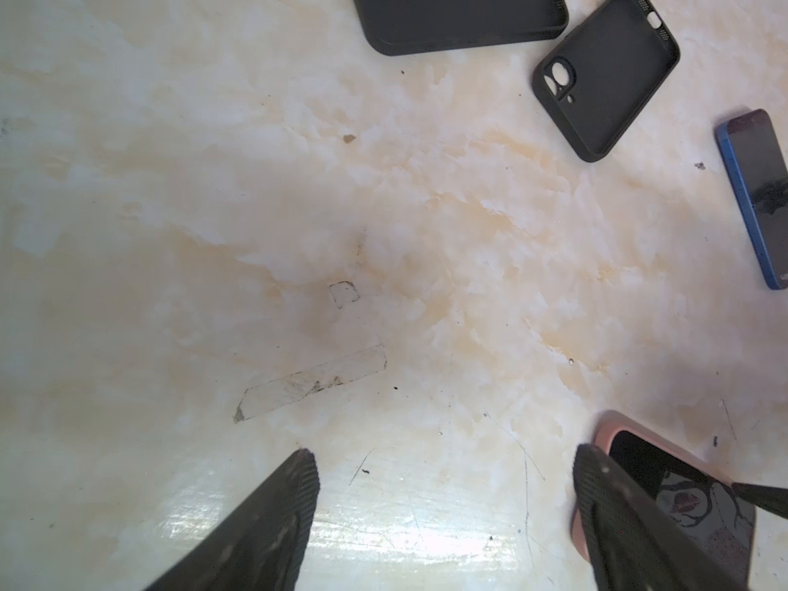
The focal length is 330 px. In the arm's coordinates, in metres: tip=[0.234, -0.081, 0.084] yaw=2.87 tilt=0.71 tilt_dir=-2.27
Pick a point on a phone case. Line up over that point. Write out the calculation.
Phone case: at (617, 58)
Spot straight below the gripper: (389, 418)
Offset right in the picture ≈ 0.168 m
Offset up in the picture ≈ 0.234 m
Picture right, in the arm's axes = (cos(yaw), sin(yaw)) = (cos(2.87), sin(2.87)) = (-0.963, 0.268)
Picture up, in the arm's axes = (-sin(yaw), cos(yaw)) = (-0.268, -0.963)
Move = offset right × picture right + offset up × picture up = 0.168 × (-0.963, 0.268) + 0.234 × (-0.268, -0.963) = (-0.224, -0.180) m
New position = tip + move = (0.234, -0.081) + (-0.224, -0.180) = (0.010, -0.261) m
Distance to move = √((-0.224)² + (-0.180)²) = 0.287 m
Lined up before moving (within 0.02 m)? 0.287 ≥ 0.02, so no
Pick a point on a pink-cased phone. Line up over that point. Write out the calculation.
Pink-cased phone: at (613, 421)
Spot straight below the gripper: (389, 418)
Offset right in the picture ≈ 0.144 m
Offset up in the picture ≈ -0.013 m
Picture right, in the arm's axes = (cos(yaw), sin(yaw)) = (cos(2.87), sin(2.87)) = (-0.963, 0.268)
Picture up, in the arm's axes = (-sin(yaw), cos(yaw)) = (-0.268, -0.963)
Move = offset right × picture right + offset up × picture up = 0.144 × (-0.963, 0.268) + (-0.013) × (-0.268, -0.963) = (-0.135, 0.051) m
New position = tip + move = (0.234, -0.081) + (-0.135, 0.051) = (0.099, -0.030) m
Distance to move = √((-0.135)² + 0.051²) = 0.144 m
Lined up before moving (within 0.02 m)? 0.144 ≥ 0.02, so no
